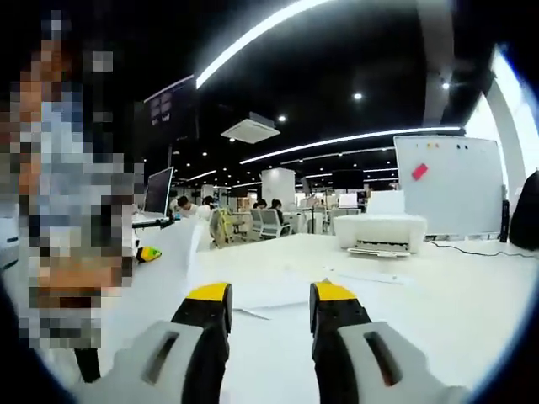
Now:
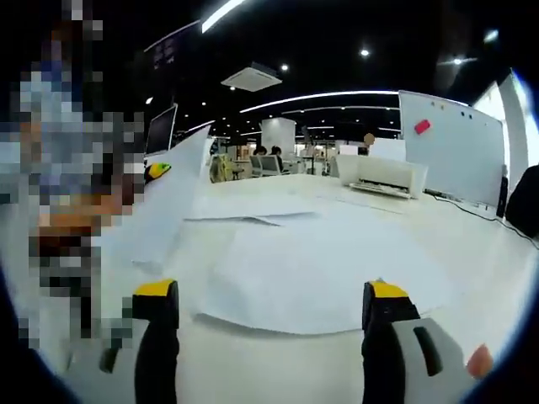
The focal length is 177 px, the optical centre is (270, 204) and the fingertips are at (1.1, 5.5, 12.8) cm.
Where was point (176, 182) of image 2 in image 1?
[165, 271]
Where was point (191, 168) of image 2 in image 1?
[179, 261]
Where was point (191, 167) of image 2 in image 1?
[179, 260]
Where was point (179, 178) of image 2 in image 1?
[169, 269]
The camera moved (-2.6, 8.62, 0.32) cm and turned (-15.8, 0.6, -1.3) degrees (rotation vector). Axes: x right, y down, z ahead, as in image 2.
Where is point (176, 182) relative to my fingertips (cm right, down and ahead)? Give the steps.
Same point in image 1: (165, 271)
Lens distortion: too large to triangulate
Depth by eye ≈ 29.1 cm
Right of the camera ≈ -17.2 cm
Down from the camera ≈ -4.0 cm
Offset = (right, down, depth) - fingertips = (-17.2, -4.0, 29.1) - (1.1, 5.5, 12.8) = (-18.3, -9.5, 16.3) cm
Between the fingers? no
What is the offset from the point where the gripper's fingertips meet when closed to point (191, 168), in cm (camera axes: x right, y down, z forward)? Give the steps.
Same point in image 1: (179, 261)
Lens distortion: too large to triangulate
Depth by eye ≈ 29.7 cm
Right of the camera ≈ -14.4 cm
Down from the camera ≈ -6.5 cm
Offset = (right, down, depth) - fingertips = (-14.4, -6.5, 29.7) - (1.1, 5.5, 12.8) = (-15.5, -12.0, 16.9) cm
Between the fingers? no
